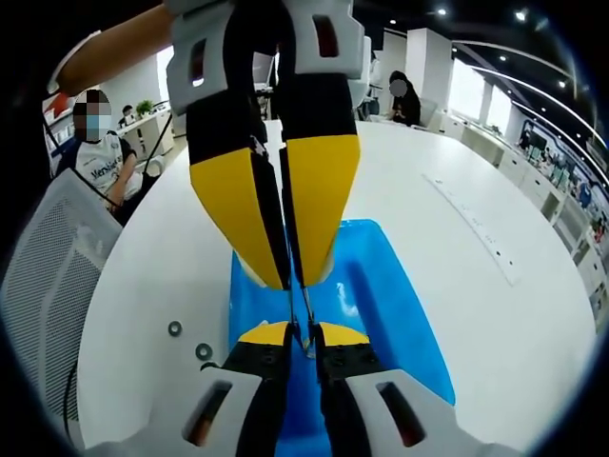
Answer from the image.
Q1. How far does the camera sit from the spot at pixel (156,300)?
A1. Roughly 15.6 centimetres.

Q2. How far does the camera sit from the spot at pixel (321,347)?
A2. Roughly 7.8 centimetres.

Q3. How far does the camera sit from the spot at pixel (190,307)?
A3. Roughly 15.7 centimetres.

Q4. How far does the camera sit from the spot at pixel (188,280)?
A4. Roughly 17.8 centimetres.

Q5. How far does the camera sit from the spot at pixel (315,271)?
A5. Roughly 6.3 centimetres.

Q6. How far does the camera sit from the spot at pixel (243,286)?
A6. Roughly 14.6 centimetres.

